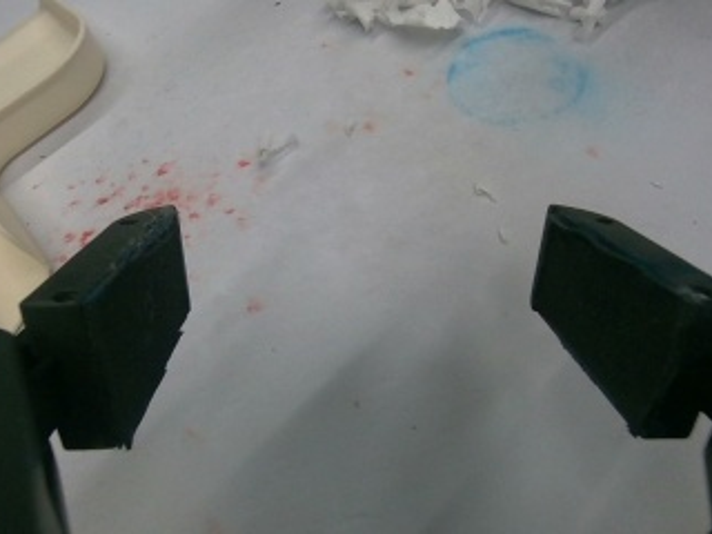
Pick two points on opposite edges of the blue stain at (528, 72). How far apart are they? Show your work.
True size: about 4.3 cm
Edges: (451, 89), (579, 62)
Size in pixels = sqrt((579 - 451)^2 + (89 - 62)^2) = 131 px
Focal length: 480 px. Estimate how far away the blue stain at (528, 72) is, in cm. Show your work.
Distance = focal length * true size / size in pixels = 480 * 4.3 / 131 = 15.8 cm
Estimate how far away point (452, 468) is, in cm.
10.8
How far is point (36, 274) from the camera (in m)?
0.16
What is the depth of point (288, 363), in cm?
12.9
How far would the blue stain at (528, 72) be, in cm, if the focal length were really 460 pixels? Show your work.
Distance = focal length * true size / size in pixels = 460 * 4.3 / 131 = 15.1 cm
